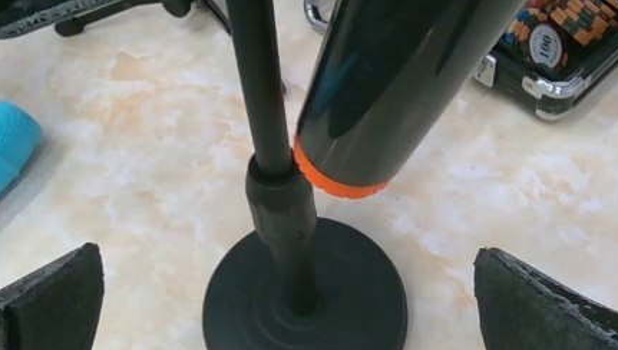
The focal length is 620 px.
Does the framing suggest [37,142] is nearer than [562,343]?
No

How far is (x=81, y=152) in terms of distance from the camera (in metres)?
0.440

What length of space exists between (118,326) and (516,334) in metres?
0.292

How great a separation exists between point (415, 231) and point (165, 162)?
0.175 metres

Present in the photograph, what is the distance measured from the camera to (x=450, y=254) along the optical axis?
349mm

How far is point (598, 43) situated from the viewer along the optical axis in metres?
0.377

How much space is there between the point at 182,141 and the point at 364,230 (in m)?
0.146

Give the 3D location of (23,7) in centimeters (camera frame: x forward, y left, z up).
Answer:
(14.2, 6.6, 3.8)

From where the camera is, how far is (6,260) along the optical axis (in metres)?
0.402

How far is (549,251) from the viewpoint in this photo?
0.339m

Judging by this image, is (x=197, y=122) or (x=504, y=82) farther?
(x=197, y=122)

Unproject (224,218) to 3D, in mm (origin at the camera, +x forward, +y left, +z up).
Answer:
(389, 53, -27)

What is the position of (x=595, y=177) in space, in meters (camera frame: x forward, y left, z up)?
(0.358, -0.165, -0.001)

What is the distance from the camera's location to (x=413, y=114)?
0.455 ft

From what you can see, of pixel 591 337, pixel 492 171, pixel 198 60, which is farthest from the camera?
pixel 198 60

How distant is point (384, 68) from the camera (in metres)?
0.126

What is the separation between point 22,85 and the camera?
1.602ft

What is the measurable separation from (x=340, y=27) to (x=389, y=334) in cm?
22.5

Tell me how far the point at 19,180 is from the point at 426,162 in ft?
0.929

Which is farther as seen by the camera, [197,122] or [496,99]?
[197,122]

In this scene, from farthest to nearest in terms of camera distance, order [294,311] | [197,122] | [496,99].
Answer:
[197,122] > [496,99] > [294,311]

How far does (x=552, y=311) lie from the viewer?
0.104 meters

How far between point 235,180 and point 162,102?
3.72 inches
